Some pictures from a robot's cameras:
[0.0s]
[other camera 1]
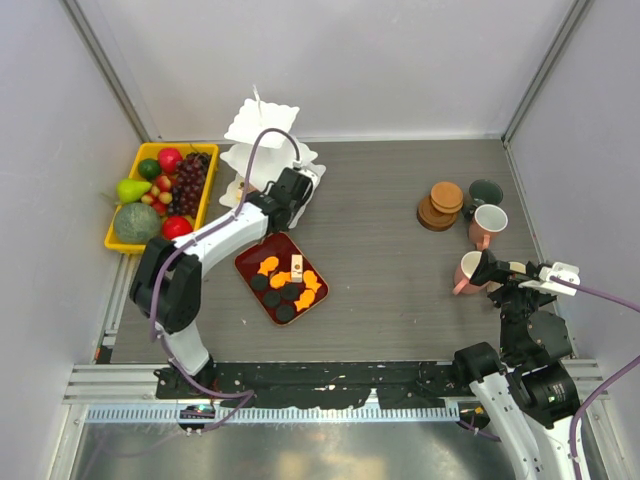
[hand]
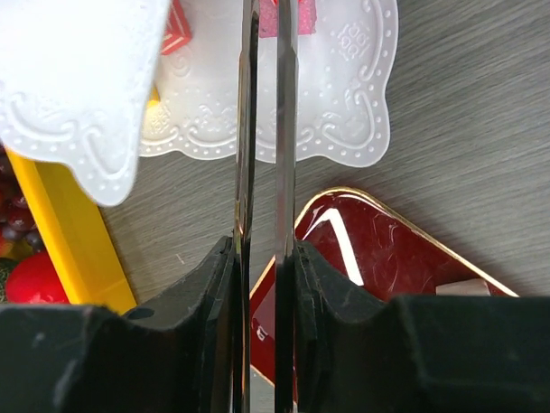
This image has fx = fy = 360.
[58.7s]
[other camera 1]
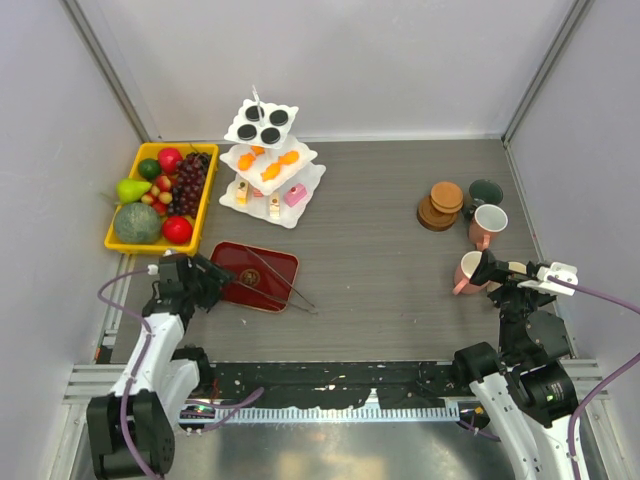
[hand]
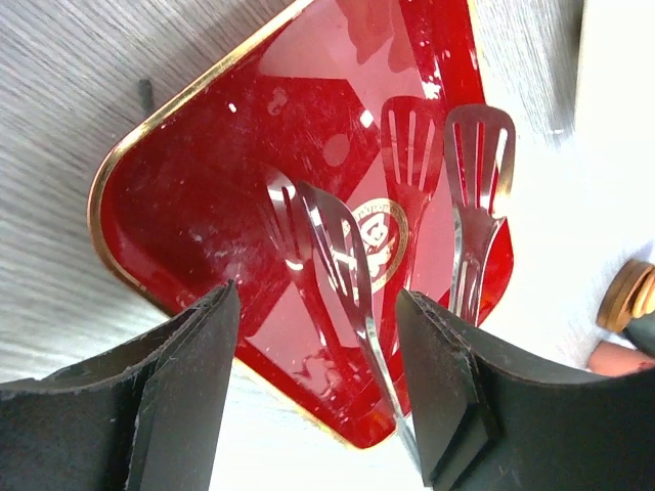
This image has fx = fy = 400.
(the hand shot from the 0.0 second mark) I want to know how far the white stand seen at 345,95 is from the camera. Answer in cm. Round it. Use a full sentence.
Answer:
Looking through the camera, the white stand seen at 345,95 is about 21 cm away.
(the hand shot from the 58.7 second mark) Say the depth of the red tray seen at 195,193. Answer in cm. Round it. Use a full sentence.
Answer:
The depth of the red tray seen at 195,193 is 14 cm.
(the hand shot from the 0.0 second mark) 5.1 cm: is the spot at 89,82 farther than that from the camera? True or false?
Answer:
True
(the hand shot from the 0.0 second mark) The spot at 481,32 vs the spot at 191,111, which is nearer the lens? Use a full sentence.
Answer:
In the comparison between the spot at 481,32 and the spot at 191,111, the closer to the camera is the spot at 481,32.
